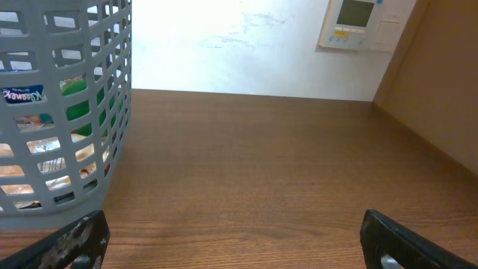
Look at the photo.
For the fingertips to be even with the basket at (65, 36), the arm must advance 0.106m.
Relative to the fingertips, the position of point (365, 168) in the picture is higher.
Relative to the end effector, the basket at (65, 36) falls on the left.
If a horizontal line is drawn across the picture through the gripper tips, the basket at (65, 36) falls above it.
